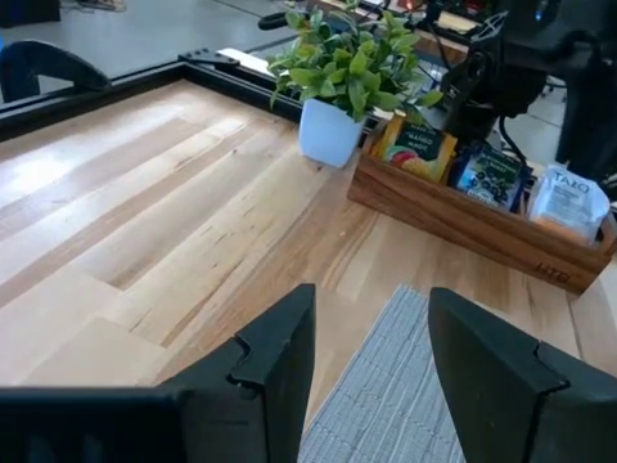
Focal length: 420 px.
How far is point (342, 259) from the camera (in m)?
0.340
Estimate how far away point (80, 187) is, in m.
0.325
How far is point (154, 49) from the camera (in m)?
2.916
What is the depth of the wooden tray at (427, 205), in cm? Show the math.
Physical span ≈ 24.4 cm
Edge pixels: (350, 188), (611, 258)
Apparent span = sqrt((611 - 350)^2 + (258 - 188)^2) = 270 px
Depth = focal length * physical span / apparent span = 420 * 24.4 / 270 = 38.0 cm
